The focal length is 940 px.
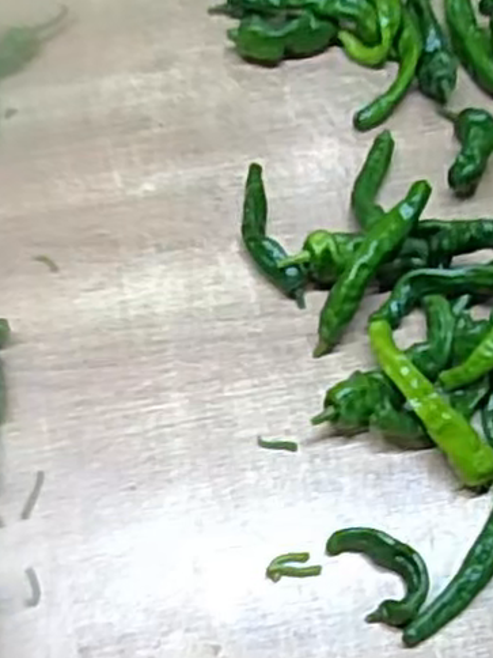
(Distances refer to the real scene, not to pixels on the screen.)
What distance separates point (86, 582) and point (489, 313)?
0.32m

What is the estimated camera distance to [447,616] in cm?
54.5

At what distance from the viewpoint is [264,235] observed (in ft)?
2.24

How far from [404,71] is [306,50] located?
3.13 inches

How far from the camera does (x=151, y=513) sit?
1.902 feet

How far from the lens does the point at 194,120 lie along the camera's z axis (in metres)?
0.75

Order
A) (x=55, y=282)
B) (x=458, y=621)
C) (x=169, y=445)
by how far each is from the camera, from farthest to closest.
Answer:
(x=55, y=282) → (x=169, y=445) → (x=458, y=621)

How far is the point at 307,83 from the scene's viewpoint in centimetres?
77.4

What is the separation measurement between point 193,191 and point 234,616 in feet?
1.05

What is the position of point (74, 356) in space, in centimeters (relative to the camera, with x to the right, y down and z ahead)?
(-11.8, 2.0, 64.3)

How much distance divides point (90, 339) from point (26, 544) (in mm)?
148

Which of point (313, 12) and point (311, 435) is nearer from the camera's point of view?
point (311, 435)

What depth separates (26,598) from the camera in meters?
0.56

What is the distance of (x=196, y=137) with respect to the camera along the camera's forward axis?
2.443ft

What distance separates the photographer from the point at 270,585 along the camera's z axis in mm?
563

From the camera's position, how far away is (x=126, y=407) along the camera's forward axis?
0.61m

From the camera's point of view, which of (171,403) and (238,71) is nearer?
(171,403)

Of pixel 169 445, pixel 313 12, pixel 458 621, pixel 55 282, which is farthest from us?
pixel 313 12

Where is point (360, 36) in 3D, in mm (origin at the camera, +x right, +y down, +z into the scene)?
(88, -223, 771)

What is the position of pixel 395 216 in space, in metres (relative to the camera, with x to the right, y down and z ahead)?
(0.100, -0.073, 0.650)

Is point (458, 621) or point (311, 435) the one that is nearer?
point (458, 621)

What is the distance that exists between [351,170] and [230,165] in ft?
0.30

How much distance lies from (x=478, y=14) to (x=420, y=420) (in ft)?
1.23
